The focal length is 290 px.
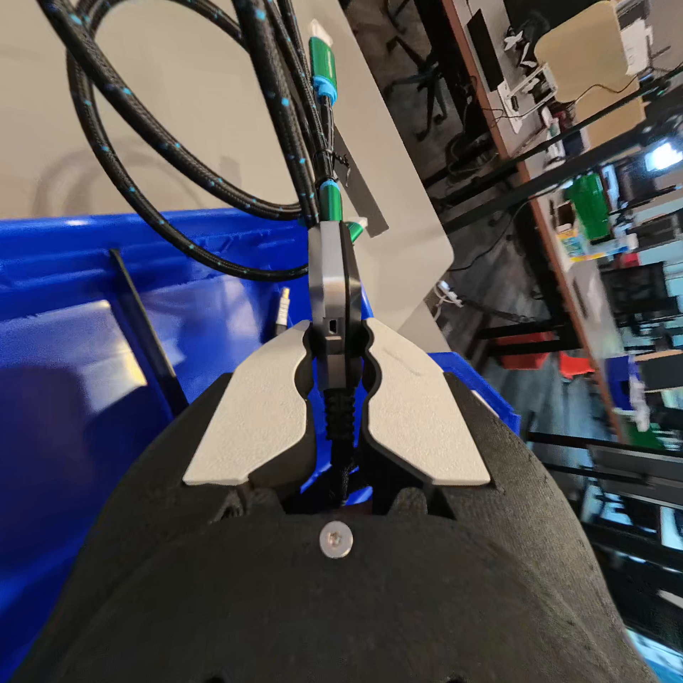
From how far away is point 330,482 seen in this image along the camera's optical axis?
0.125m

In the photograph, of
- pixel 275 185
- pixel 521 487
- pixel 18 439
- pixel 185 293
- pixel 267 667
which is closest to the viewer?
pixel 267 667

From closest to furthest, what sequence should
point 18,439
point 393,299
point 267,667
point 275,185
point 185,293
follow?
1. point 267,667
2. point 18,439
3. point 185,293
4. point 275,185
5. point 393,299

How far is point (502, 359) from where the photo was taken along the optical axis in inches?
98.14

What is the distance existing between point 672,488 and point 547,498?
1571 mm

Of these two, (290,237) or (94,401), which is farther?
(290,237)

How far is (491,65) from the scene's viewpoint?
3.776 ft

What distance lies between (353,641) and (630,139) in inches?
22.25

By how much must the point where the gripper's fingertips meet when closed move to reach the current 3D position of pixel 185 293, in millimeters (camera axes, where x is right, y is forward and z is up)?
(-130, 96, 32)

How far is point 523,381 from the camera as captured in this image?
9.068ft

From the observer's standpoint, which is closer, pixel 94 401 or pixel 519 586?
pixel 519 586

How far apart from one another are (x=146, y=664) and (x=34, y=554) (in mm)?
223

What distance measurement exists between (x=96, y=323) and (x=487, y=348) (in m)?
2.594

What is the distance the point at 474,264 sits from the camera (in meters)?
2.429

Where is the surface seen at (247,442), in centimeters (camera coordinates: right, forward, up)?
(-2.3, 7.1, -2.5)

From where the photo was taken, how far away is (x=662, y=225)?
2.553 meters

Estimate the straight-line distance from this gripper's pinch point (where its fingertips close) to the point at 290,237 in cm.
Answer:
14.0

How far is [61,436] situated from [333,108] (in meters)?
0.453

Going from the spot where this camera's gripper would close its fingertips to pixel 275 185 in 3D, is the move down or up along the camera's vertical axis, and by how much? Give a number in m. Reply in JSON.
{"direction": "up", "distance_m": 0.161}

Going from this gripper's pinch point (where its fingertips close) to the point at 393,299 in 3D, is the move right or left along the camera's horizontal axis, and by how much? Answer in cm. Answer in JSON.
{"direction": "right", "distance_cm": 7.7}

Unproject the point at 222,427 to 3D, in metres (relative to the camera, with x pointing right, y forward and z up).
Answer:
(-0.031, 0.075, -0.023)

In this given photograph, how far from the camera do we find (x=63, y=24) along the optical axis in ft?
0.204

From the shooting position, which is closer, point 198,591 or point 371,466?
point 198,591

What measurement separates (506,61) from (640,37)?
2.989ft

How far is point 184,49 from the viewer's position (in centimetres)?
26.7

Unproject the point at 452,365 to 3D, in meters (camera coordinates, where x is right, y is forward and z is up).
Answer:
(0.209, 0.541, -0.045)

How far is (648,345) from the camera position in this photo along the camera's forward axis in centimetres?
422.2
